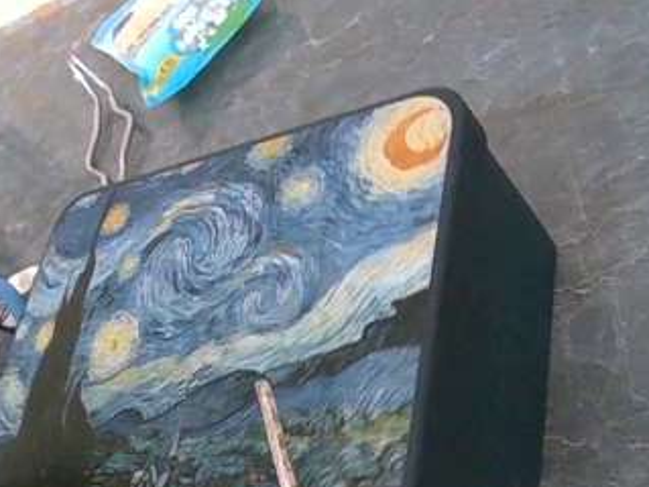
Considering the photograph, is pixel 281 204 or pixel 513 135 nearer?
pixel 281 204

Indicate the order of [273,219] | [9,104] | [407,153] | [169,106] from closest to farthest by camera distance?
[407,153] → [273,219] → [169,106] → [9,104]

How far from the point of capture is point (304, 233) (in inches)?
8.73

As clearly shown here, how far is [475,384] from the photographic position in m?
0.193

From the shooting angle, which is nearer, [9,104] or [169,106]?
[169,106]

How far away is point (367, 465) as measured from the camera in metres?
0.170

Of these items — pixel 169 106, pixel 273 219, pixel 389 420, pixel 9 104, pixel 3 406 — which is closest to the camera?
pixel 389 420

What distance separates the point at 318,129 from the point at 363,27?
6.69 inches

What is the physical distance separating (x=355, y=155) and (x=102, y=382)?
10.4 cm

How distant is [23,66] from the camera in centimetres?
64.5

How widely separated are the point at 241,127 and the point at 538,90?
0.535 feet

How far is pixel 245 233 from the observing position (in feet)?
0.780

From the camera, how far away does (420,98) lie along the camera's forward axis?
221 mm

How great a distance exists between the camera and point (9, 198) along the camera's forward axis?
0.536m

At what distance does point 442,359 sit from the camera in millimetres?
180

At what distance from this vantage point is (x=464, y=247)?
199 millimetres

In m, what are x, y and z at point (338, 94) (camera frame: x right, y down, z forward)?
(0.007, -0.068, 0.378)

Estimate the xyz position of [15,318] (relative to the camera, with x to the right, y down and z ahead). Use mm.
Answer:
(-158, 39, 409)

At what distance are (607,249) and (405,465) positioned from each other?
0.397 ft

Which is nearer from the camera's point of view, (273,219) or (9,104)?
(273,219)

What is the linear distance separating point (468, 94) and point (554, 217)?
7.8 centimetres

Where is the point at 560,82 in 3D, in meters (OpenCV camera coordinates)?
(0.088, -0.060, 0.301)

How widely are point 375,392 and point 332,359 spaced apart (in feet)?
0.055
